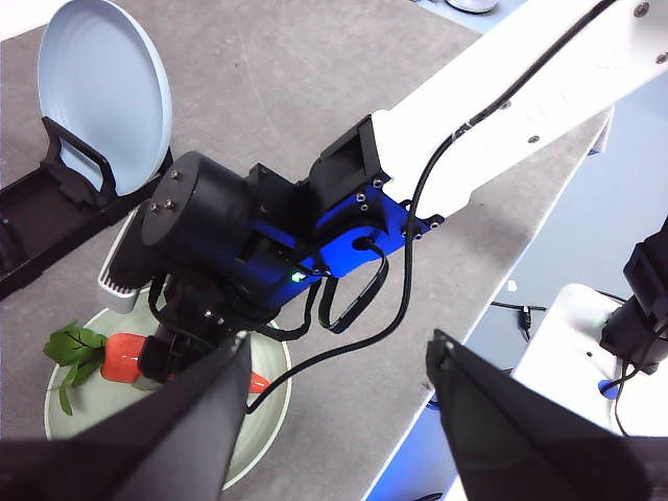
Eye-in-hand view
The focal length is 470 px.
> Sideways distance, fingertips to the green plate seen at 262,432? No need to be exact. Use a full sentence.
The side offset from the fingertips to the green plate seen at 262,432 works out to 7 centimeters left.
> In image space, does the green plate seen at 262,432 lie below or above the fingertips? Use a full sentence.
The green plate seen at 262,432 appears below the fingertips in the picture.
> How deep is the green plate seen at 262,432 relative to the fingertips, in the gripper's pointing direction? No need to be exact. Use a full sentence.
Counting only the direction the gripper points, the green plate seen at 262,432 is ahead of the jaw tips by 21 centimeters.
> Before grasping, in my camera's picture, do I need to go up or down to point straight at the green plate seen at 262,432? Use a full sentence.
For pointing at the green plate seen at 262,432, the required shift in the wrist image is down.
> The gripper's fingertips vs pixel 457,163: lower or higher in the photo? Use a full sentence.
In the photo, the gripper's fingertips appear lower than pixel 457,163.
